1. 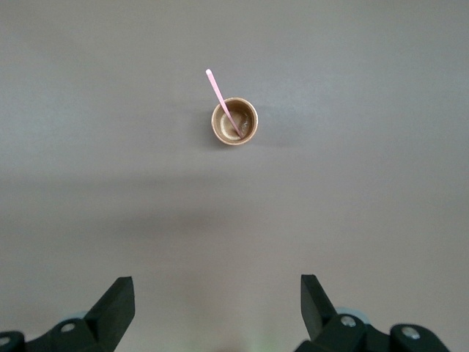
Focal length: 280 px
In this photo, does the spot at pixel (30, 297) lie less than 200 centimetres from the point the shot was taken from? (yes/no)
yes
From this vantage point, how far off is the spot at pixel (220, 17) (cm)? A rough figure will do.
57 centimetres
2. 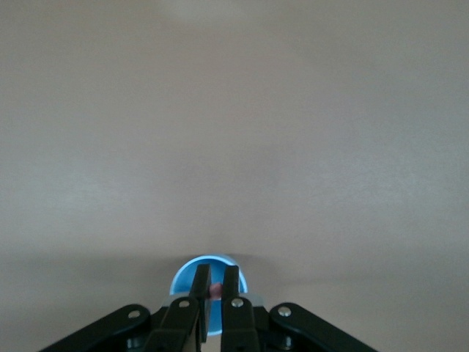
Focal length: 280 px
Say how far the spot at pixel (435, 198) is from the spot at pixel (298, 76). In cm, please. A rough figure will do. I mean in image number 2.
26 centimetres
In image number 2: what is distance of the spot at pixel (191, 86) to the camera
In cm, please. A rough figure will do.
43 centimetres
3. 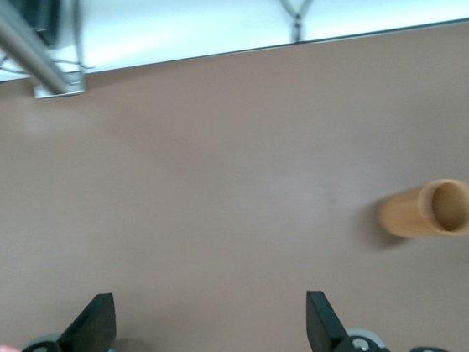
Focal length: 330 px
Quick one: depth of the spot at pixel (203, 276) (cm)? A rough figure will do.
54 centimetres
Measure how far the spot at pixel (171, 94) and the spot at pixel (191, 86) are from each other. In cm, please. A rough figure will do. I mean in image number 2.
3 centimetres
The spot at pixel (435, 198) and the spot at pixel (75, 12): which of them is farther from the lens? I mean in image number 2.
the spot at pixel (75, 12)
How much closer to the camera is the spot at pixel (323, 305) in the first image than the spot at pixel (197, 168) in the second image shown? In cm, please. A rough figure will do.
30 centimetres
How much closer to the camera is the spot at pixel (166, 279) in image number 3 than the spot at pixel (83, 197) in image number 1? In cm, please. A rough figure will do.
10 centimetres
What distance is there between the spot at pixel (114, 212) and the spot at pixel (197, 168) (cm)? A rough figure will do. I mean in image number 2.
14 centimetres
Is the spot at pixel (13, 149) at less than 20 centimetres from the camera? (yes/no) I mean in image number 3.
no
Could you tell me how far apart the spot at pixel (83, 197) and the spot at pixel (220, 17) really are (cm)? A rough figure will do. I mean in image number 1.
49 centimetres
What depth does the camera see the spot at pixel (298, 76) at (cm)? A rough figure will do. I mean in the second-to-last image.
43 centimetres
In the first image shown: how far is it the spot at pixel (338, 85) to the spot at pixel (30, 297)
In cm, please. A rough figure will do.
86 centimetres
